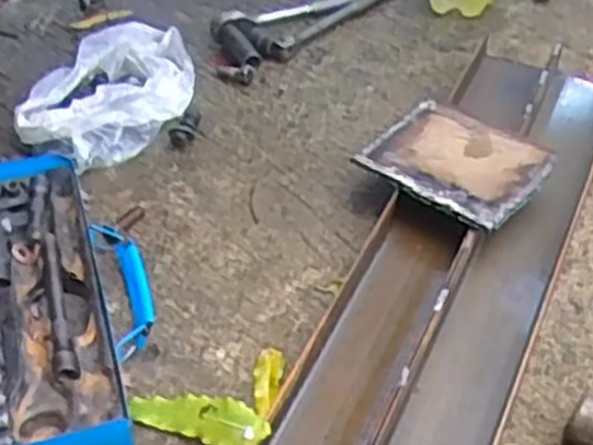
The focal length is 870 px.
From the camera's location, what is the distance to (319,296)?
705mm

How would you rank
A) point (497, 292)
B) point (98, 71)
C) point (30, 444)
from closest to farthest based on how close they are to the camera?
point (30, 444) < point (497, 292) < point (98, 71)

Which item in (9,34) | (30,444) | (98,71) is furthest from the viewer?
(9,34)

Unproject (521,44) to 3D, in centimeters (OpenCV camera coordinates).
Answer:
(24.6, -19.5, 95.3)

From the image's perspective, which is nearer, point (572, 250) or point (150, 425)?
point (150, 425)

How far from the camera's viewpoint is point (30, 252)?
2.298 feet

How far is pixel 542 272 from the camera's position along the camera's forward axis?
72.0 cm

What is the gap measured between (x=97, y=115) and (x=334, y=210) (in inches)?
9.17

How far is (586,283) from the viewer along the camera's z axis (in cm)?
70.9

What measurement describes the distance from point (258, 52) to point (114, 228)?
274mm

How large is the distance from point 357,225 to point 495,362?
179mm

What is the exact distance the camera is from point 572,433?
593mm

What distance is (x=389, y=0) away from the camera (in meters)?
1.016

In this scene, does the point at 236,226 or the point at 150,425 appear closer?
the point at 150,425

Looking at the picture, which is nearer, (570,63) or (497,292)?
(497,292)

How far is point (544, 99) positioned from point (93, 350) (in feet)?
1.612

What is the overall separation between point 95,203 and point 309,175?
19.5cm

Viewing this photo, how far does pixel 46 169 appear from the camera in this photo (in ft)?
2.491

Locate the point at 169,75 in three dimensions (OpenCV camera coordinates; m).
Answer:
(-0.130, -0.150, 0.896)

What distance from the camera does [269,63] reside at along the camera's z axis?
3.005ft

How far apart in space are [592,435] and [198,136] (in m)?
0.453

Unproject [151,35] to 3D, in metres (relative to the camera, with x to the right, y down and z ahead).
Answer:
(-0.151, -0.195, 0.920)

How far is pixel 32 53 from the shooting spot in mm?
947
